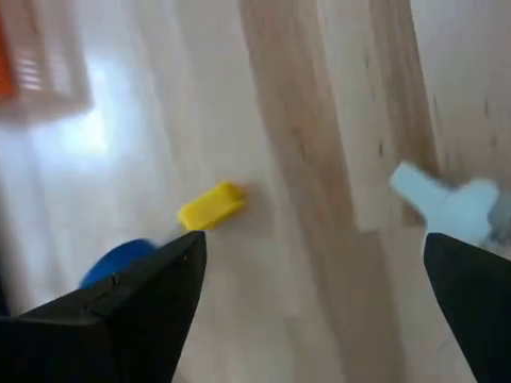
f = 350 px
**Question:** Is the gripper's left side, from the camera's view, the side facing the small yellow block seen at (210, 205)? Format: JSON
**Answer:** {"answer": "yes"}

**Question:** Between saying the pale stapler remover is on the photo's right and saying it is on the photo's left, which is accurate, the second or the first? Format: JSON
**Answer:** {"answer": "the first"}

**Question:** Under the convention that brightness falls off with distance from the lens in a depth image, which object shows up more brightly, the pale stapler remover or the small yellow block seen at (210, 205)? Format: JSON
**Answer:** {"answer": "the pale stapler remover"}

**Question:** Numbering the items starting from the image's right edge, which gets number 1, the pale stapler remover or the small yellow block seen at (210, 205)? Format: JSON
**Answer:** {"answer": "the pale stapler remover"}

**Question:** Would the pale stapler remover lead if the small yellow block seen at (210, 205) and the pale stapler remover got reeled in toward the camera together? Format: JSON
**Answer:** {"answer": "yes"}

